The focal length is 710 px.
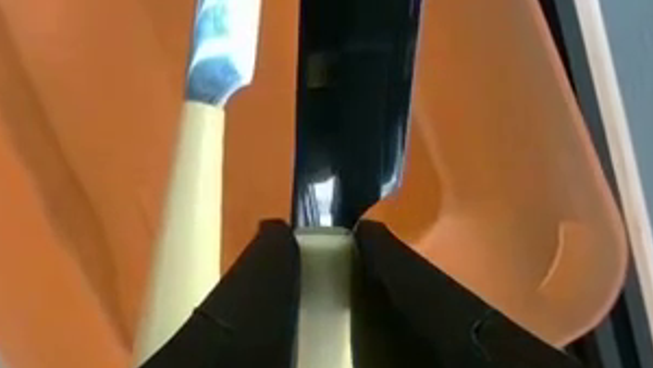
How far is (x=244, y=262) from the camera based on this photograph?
8.9 centimetres

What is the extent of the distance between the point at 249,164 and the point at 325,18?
10.5cm

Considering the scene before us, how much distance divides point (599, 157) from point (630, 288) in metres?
0.043

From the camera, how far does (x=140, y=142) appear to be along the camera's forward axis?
19.7cm

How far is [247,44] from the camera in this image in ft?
0.536

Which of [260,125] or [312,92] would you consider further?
[260,125]

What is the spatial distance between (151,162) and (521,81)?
0.334 feet

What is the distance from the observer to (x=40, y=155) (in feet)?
0.617

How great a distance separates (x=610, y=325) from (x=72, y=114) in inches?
6.95

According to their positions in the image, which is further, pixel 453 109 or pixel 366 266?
pixel 453 109

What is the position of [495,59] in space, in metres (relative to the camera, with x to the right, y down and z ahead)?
(0.041, -0.031, 0.177)

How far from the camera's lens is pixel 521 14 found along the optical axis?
0.159 metres

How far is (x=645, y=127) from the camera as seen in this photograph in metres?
1.197

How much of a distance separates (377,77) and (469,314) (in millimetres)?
42

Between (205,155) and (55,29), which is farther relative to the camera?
(55,29)

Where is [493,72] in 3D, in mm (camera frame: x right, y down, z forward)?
(41, -28, 181)

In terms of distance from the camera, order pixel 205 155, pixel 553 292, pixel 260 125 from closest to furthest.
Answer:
pixel 205 155
pixel 553 292
pixel 260 125

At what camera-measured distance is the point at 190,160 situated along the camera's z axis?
0.494 feet

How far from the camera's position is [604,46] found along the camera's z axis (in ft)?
0.734

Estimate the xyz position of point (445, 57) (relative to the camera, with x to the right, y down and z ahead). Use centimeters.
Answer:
(3.2, -3.5, 19.7)

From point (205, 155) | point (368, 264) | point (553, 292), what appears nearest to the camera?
point (368, 264)

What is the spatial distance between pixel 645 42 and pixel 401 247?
1.213 metres

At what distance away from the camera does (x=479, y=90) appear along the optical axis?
19.1 centimetres
